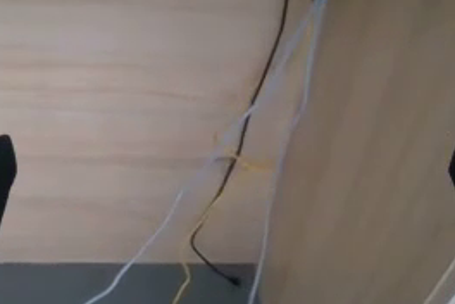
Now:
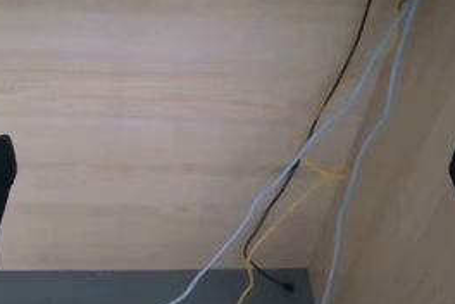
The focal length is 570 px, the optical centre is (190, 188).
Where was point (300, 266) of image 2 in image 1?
[247, 261]
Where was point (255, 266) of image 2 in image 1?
[205, 261]
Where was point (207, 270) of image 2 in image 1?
[152, 263]
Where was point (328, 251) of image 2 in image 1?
[268, 246]
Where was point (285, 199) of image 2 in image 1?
[223, 193]
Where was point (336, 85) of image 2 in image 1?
[262, 77]
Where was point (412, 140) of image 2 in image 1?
[327, 133]
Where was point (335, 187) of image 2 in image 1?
[272, 181]
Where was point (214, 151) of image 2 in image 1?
[146, 143]
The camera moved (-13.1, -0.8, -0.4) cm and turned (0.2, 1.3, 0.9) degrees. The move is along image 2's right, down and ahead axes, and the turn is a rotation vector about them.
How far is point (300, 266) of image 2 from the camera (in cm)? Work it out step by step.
Same point in image 1: (247, 261)
Lens distortion: small
Without the rotation = (247, 261) rotated by (-0.2, -1.3, -0.9) degrees = (235, 262)
Shift in x = 235 - 300 = -65 px
Pixels from centre = 235 - 190 = 45 px
Depth = (focal length * move right - pixels from centre * move ahead) / shift = (570 * (-13.1) - 45 * (-0.4)) / (-65) = (-7467 - (-18)) / (-65) = -7449 / (-65) = 114.6 cm
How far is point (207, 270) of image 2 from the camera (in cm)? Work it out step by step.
Same point in image 1: (152, 263)
Lens distortion: small
Without the rotation = (152, 263) rotated by (-0.2, -1.3, -0.9) degrees = (140, 266)
Shift in x = 140 - 207 = -67 px
Pixels from centre = 140 - 190 = -50 px
Depth = (focal length * move right - pixels from centre * move ahead) / shift = (570 * (-13.1) - (-50) * (-0.4)) / (-67) = (-7467 - 20) / (-67) = -7487 / (-67) = 111.7 cm
